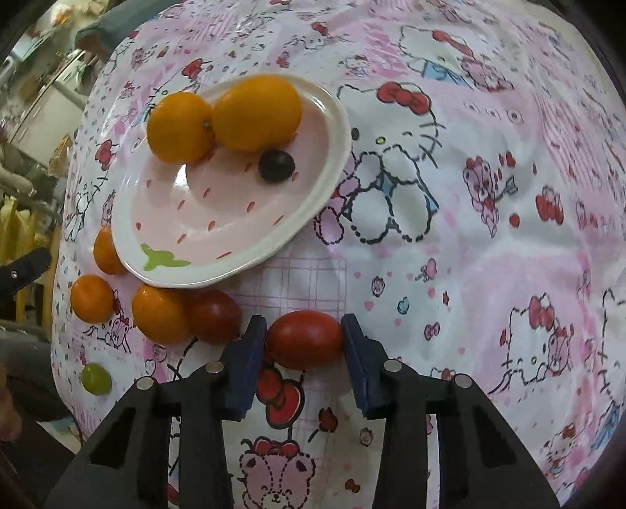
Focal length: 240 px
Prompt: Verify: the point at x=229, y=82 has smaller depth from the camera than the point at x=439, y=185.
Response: no

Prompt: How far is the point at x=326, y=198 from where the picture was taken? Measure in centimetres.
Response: Depth: 11.7 cm.

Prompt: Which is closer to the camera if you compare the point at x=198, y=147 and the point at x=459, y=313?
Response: The point at x=459, y=313 is closer.

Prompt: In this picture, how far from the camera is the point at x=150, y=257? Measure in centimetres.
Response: About 14.2 cm from the camera.

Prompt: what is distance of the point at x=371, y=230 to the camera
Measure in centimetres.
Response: I'd say 12.9 cm.

